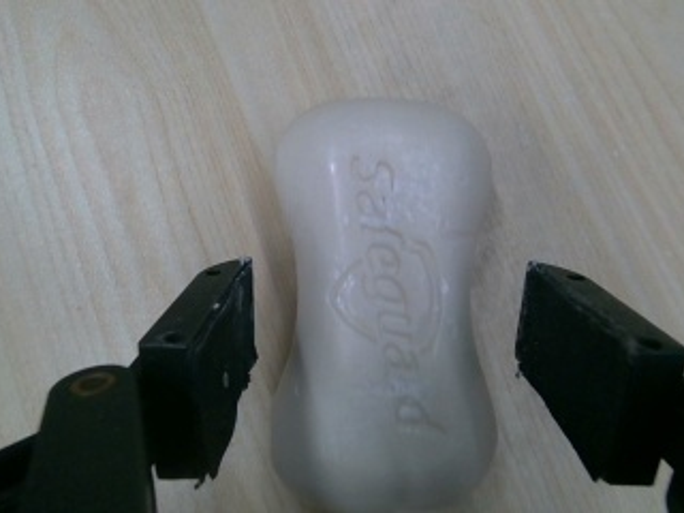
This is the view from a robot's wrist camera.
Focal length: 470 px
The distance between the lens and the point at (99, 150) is 0.123 meters.
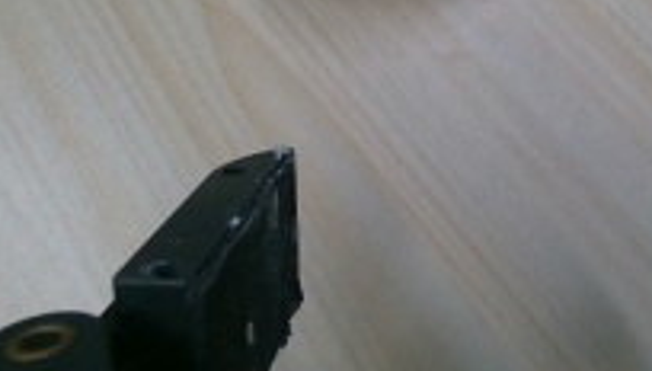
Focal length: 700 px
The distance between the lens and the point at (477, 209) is 0.135 meters.
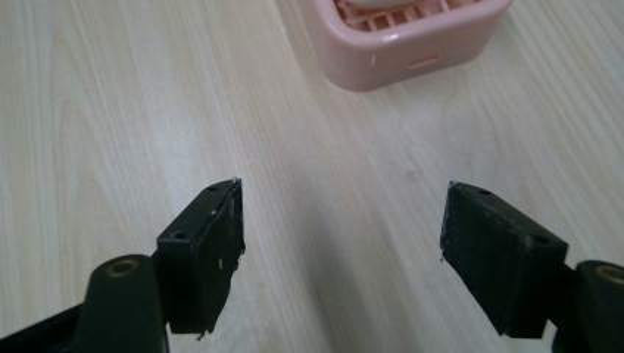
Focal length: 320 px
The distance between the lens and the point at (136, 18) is 0.176 meters.
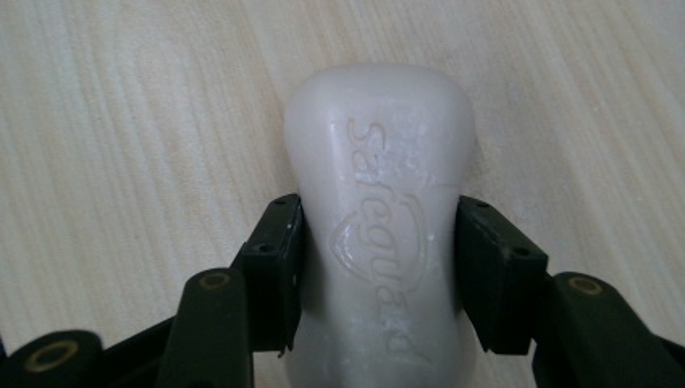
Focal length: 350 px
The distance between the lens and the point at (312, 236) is 0.076 meters.
